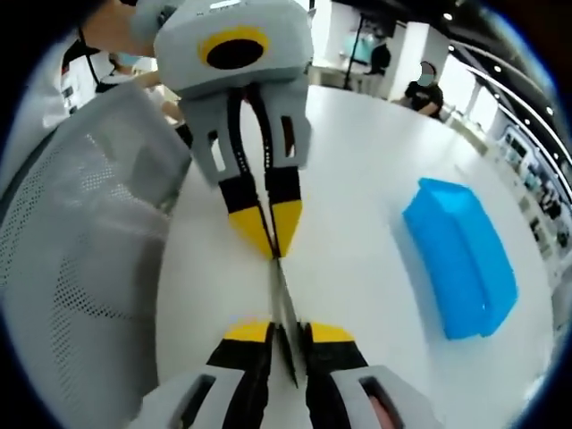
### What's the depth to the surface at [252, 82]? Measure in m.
Roughly 0.080 meters.

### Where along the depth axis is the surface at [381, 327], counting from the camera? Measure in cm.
Roughly 12.2 centimeters.

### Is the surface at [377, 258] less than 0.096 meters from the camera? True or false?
False.

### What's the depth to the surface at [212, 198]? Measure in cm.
Roughly 18.0 centimeters.

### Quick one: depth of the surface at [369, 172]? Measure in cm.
Roughly 22.7 centimeters.

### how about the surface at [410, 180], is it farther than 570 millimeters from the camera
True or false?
False.

